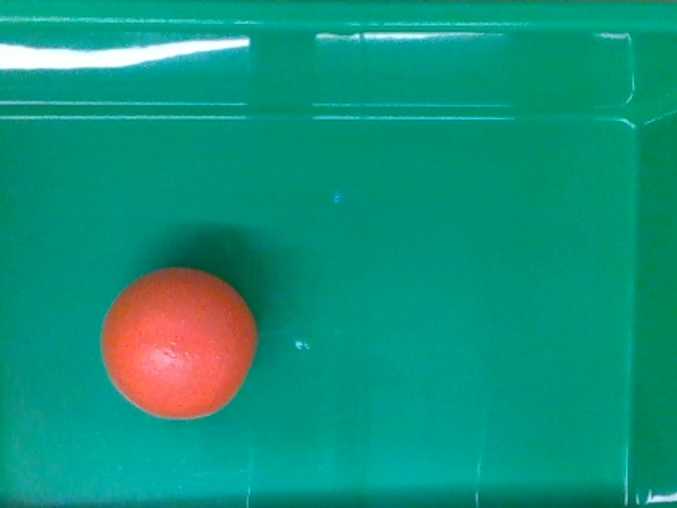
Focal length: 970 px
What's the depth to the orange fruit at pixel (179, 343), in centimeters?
It's roughly 43.6 centimeters from the lens.
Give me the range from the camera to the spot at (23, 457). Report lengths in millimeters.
501 millimeters or so.
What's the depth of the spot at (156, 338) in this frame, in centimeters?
Around 43.6 centimeters.
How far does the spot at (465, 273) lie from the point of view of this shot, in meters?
0.507 meters, roughly.
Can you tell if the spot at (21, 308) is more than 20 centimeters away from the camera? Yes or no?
yes
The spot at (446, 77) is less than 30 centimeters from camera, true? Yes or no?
no
